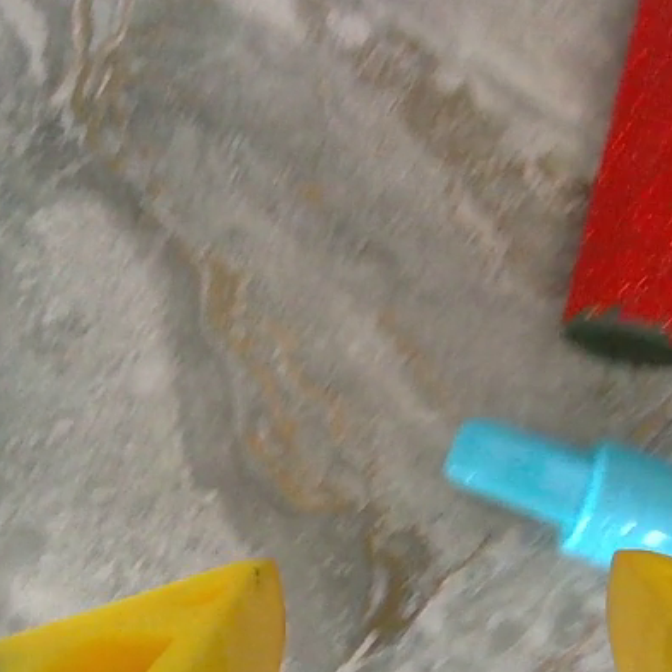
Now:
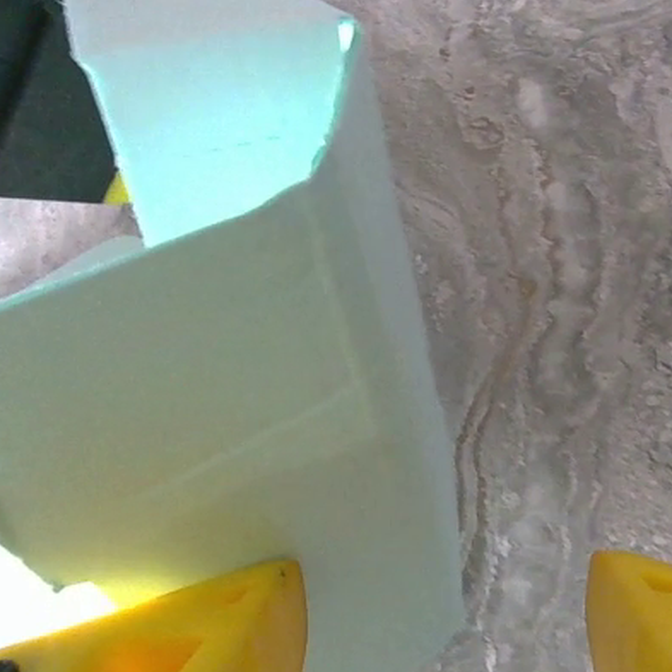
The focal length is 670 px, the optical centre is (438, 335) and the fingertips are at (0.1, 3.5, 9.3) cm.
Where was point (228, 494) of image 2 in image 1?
out of view
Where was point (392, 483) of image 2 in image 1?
out of view
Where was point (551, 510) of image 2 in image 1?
out of view
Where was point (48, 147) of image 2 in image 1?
out of view
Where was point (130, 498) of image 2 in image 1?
out of view
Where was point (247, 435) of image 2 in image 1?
out of view
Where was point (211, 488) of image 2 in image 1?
out of view
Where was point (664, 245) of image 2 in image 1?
[11, 103]
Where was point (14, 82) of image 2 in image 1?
out of view
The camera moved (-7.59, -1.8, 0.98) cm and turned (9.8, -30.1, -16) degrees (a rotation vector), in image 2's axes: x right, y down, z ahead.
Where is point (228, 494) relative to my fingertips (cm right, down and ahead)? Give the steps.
Same point in image 1: out of view, so can't triangulate
Estimated depth ≈ 8.1 cm
Right of the camera = (x - centre x) * depth / focal length = (228 - 438) * 8.1 / 670 = -2.5 cm
Down from the camera = (y - centre y) * depth / focal length = (494 - 335) * 8.1 / 670 = 1.9 cm
From the fingertips = (right, down, depth) - fingertips = (-2.5, 1.9, 8.1) - (0.1, 3.5, 9.3) = (-2.6, -1.6, -1.2) cm
Is that point where the fingertips would close? no
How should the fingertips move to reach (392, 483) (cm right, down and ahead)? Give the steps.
Same point in image 1: out of view, so can't triangulate
Estimated depth ≈ 9.7 cm
Right of the camera = (x - centre x) * depth / focal length = (392 - 438) * 9.7 / 670 = -0.7 cm
Down from the camera = (y - centre y) * depth / focal length = (483 - 335) * 9.7 / 670 = 2.1 cm
From the fingertips = (right, down, depth) - fingertips = (-0.7, 2.1, 9.7) - (0.1, 3.5, 9.3) = (-0.8, -1.4, 0.4) cm
Is that point where the fingertips would close? maybe
